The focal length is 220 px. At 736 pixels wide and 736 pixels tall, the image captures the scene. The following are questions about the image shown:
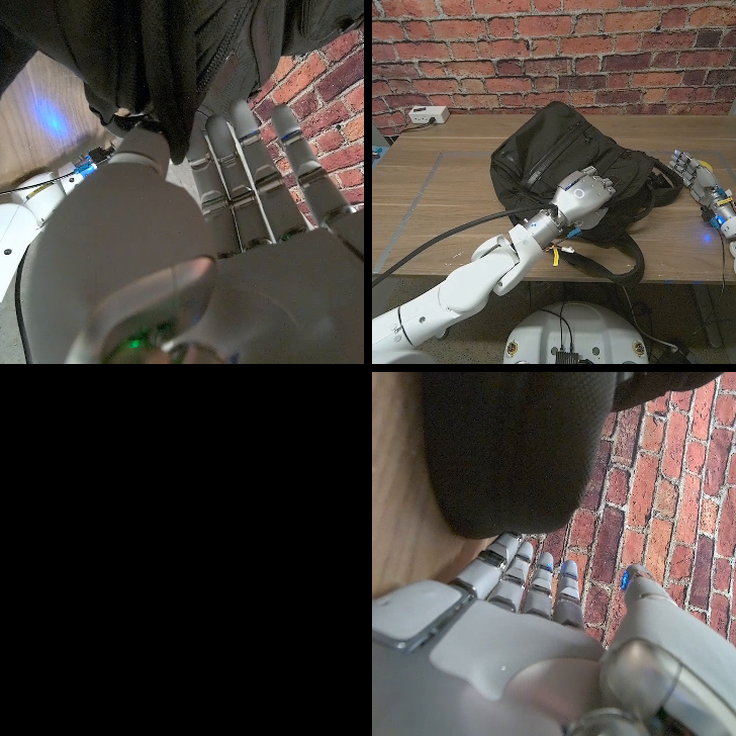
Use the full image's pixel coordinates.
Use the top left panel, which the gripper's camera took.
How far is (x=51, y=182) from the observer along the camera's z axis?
0.437m

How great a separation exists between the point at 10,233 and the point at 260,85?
0.433m

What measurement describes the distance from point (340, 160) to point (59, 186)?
0.781m

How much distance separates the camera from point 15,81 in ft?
0.835

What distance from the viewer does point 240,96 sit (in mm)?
282

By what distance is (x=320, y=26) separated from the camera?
22.2 cm

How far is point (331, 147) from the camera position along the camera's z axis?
68.1 cm

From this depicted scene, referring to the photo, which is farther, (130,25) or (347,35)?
(347,35)

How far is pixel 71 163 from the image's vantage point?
0.499 metres

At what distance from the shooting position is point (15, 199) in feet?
1.434

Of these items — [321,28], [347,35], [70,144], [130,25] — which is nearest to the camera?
[130,25]

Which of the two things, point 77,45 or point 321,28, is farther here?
point 321,28

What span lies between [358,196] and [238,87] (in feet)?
2.349

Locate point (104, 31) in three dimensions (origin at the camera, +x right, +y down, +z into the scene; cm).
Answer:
(-3.2, -6.0, 10.8)

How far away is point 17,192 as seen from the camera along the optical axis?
435mm

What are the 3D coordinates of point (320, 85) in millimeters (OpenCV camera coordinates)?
(412, -267, 613)

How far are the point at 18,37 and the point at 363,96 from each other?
70.7cm
